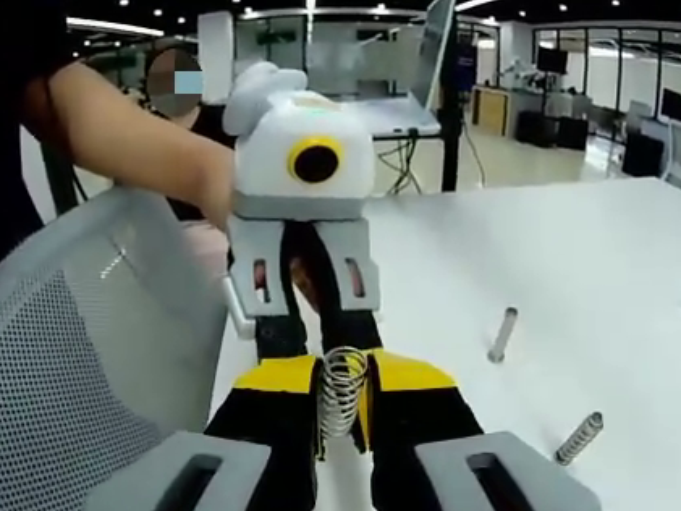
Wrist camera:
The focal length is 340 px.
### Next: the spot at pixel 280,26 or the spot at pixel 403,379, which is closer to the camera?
spot at pixel 403,379

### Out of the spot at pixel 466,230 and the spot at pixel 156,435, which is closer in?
spot at pixel 156,435

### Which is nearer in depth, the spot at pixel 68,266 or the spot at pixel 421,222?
spot at pixel 68,266

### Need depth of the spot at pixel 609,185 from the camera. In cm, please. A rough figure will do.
70

